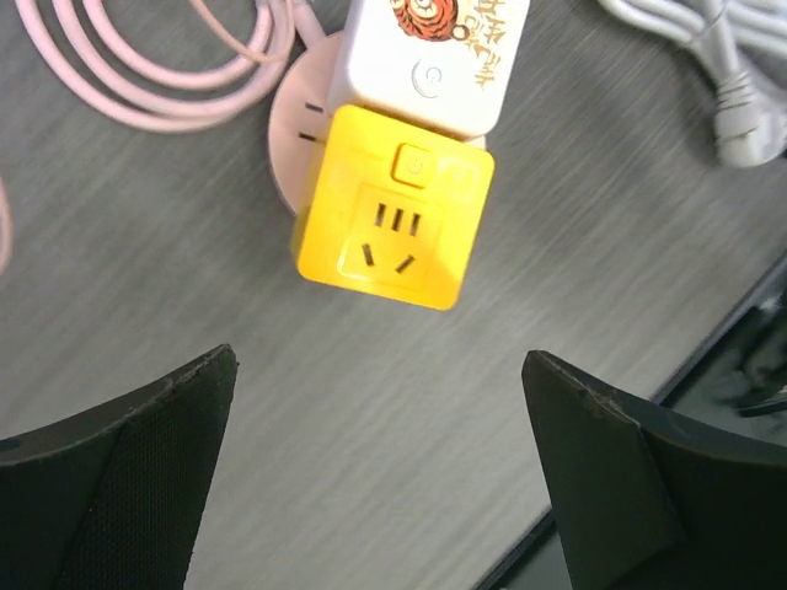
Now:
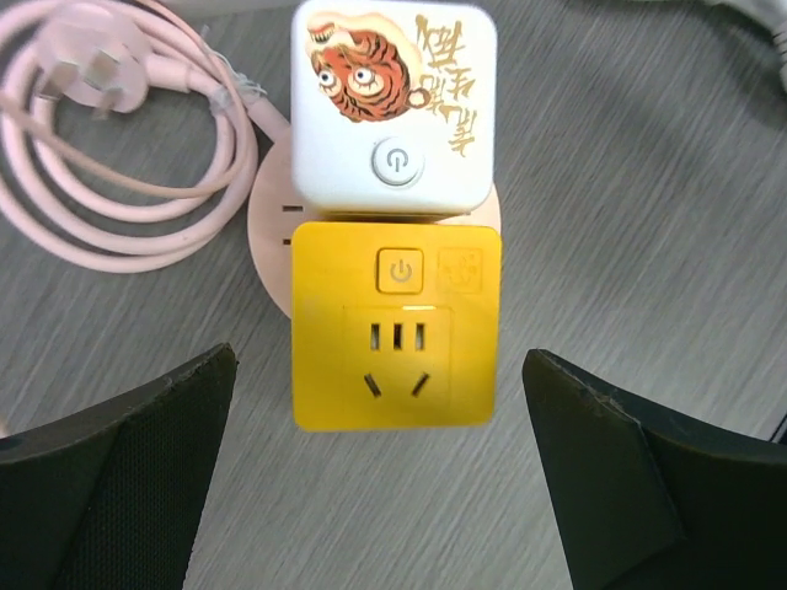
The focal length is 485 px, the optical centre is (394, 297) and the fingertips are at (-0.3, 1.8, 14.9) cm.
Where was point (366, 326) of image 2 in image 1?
[375, 204]
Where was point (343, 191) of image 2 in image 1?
[384, 89]
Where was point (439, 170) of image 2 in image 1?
[461, 95]
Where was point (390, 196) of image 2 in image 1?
[418, 105]
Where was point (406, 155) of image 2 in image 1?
[441, 74]
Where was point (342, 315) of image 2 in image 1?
[358, 189]
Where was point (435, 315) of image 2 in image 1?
[431, 210]
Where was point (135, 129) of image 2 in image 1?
out of view
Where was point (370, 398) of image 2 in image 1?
[363, 265]
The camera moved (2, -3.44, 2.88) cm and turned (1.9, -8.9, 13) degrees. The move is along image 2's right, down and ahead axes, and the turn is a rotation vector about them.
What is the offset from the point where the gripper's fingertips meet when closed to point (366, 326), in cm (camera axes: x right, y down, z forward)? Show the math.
In image 1: (375, 204)
Lens distortion: small
Without the rotation = (375, 204) rotated by (-1.9, 8.9, -13) degrees = (431, 218)
Parallax in y = 218 - 326 = -108 px
Pixels from centre = 218 - 297 = -79 px
Depth = (focal length * move down - pixels from centre * move ahead) / parallax = (485 * (-3.44) - (-79) * 2.88) / (-108) = (-1668.4 - (-227.52)) / (-108) = -1440.88 / (-108) = 13.3 cm
Right of the camera = (x - centre x) * depth / focal length = (366 - 394) * 13.3 / 485 = -0.8 cm
Down from the camera = (y - centre y) * depth / focal length = (326 - 297) * 13.3 / 485 = 0.8 cm
Offset = (right, down, depth) - fingertips = (-0.8, 0.8, 13.3) - (-0.3, 1.8, 14.9) = (-0.5, -1.0, -1.6) cm
If I closed now, would that point be between the fingertips? no
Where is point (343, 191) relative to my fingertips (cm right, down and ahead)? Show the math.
In image 1: (384, 89)
Lens distortion: small
Without the rotation = (384, 89) rotated by (-1.9, 8.9, -13) degrees = (414, 106)
Parallax in y = 106 - 191 = -85 px
Pixels from centre = 106 - 297 = -191 px
Depth = (focal length * move down - pixels from centre * move ahead) / parallax = (485 * (-3.44) - (-191) * 2.88) / (-85) = (-1668.4 - (-550.08)) / (-85) = -1118.32 / (-85) = 13.2 cm
Right of the camera = (x - centre x) * depth / focal length = (343 - 394) * 13.2 / 485 = -1.4 cm
Down from the camera = (y - centre y) * depth / focal length = (191 - 297) * 13.2 / 485 = -2.9 cm
Offset = (right, down, depth) - fingertips = (-1.4, -2.9, 13.2) - (-0.3, 1.8, 14.9) = (-1.1, -4.7, -1.7) cm
If I closed now, would that point be between the fingertips? no
